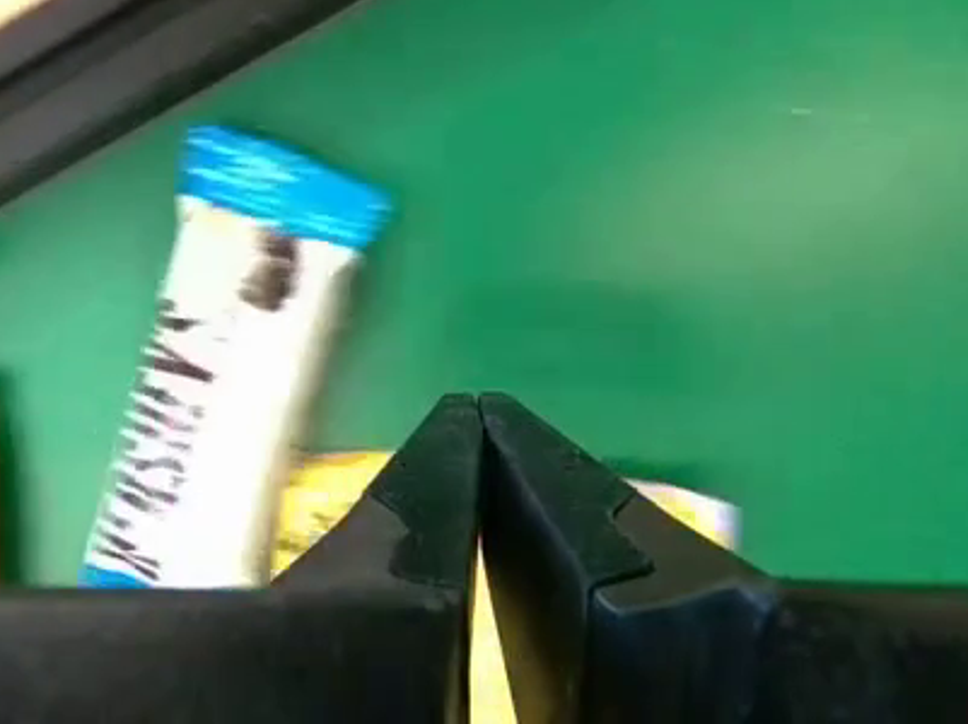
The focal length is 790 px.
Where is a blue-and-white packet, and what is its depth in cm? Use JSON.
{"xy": [225, 377], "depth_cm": 13.6}
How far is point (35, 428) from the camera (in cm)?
14.7
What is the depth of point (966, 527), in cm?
14.2
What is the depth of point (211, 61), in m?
0.124
